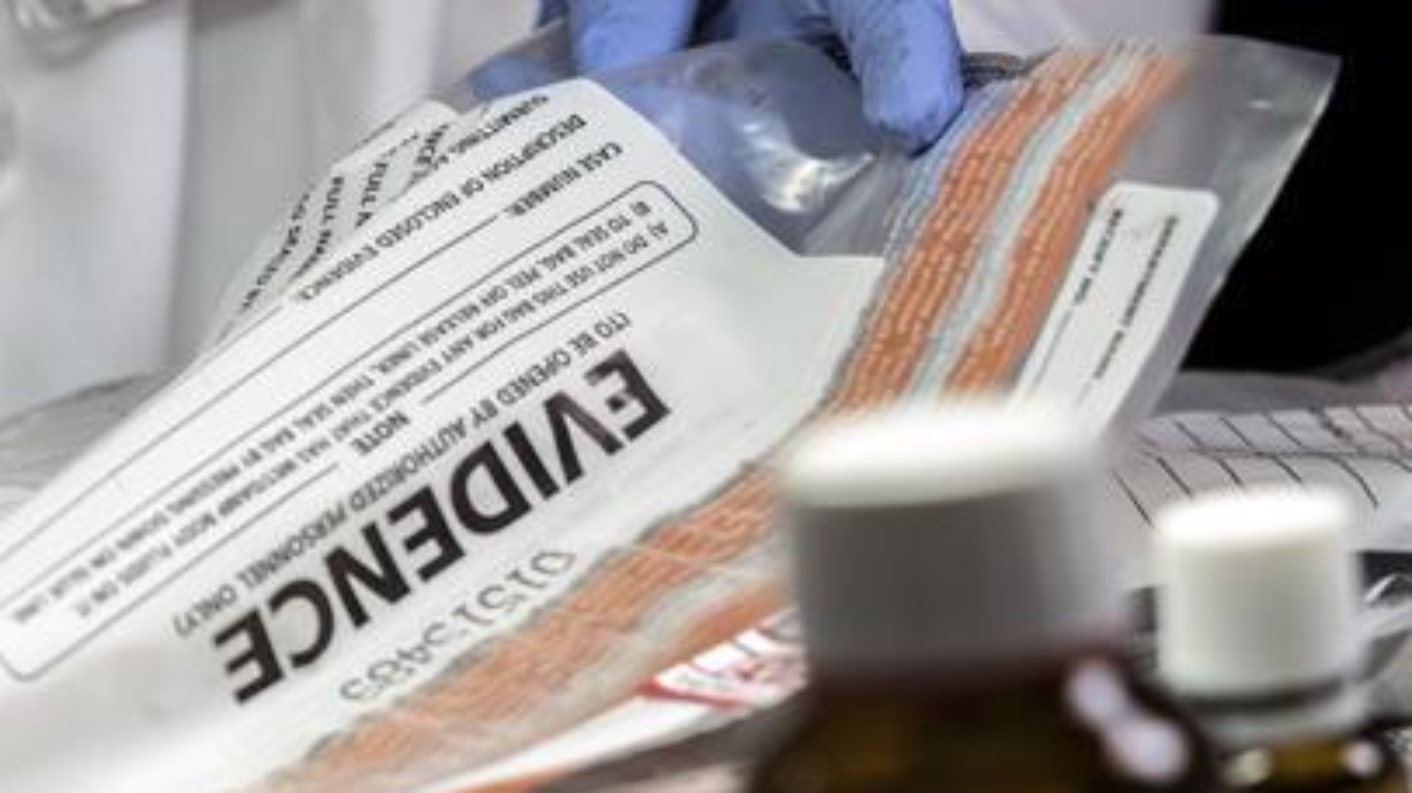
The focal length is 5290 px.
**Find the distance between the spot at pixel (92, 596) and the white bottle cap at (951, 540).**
Around 31.2 centimeters.

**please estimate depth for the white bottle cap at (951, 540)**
Around 50.0 centimeters.

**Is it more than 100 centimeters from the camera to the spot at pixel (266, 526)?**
No.

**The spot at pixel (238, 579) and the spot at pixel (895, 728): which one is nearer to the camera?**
The spot at pixel (895, 728).

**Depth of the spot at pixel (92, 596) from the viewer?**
Around 79.7 centimeters.

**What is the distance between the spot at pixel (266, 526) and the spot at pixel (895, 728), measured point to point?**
Around 30.1 centimeters.

